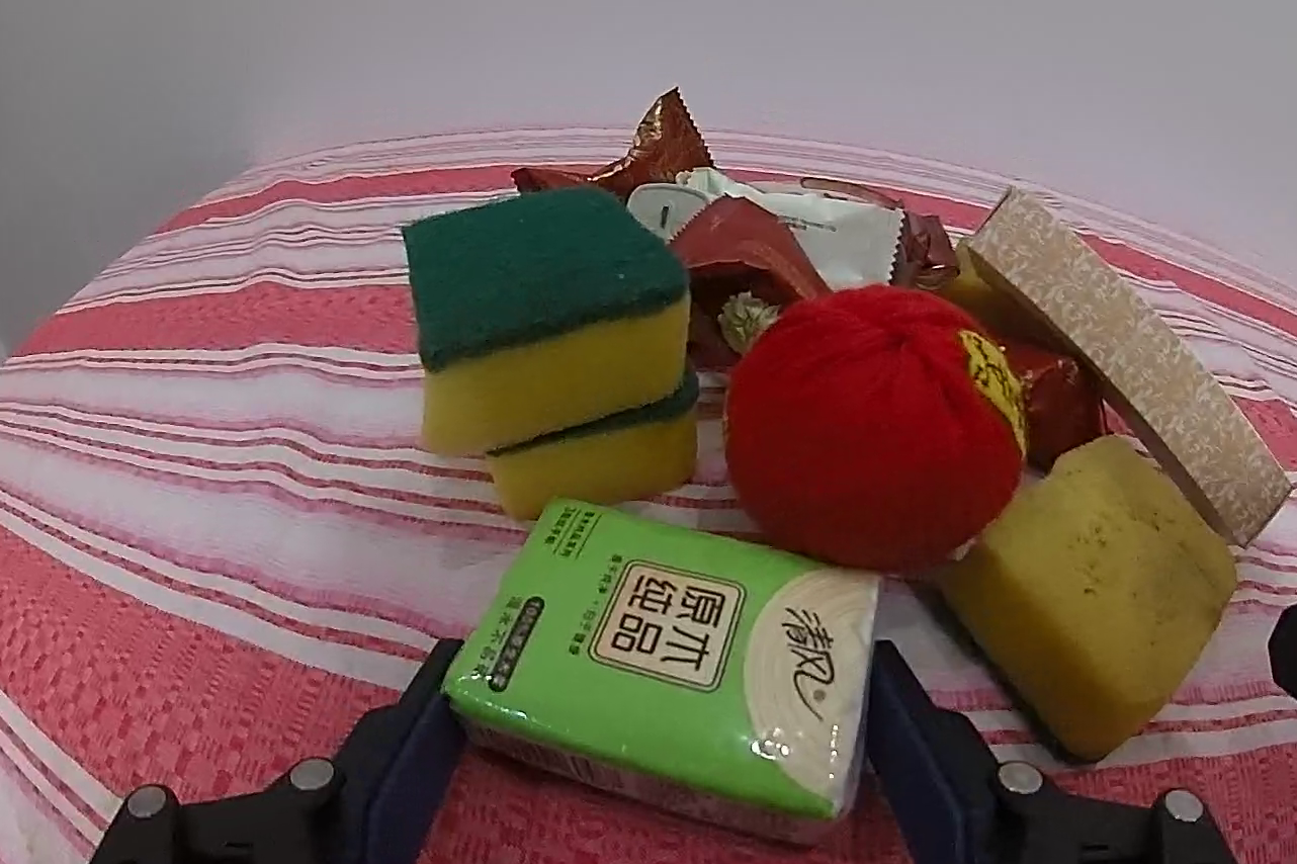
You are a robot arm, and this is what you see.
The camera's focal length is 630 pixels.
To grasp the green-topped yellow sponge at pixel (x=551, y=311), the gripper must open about 4.7 centimeters.
